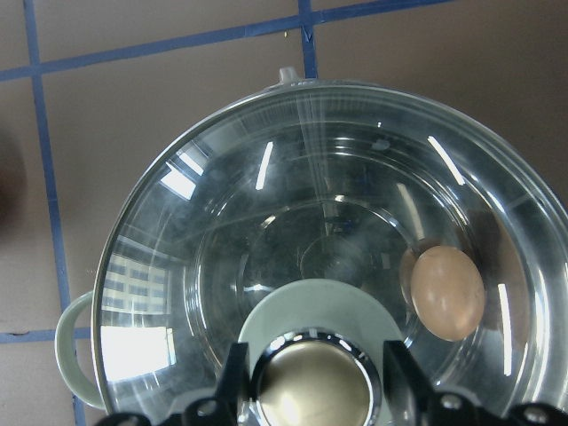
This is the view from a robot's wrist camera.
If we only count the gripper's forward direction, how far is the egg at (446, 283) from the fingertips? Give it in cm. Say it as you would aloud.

Eight centimetres

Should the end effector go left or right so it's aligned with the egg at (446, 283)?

Right

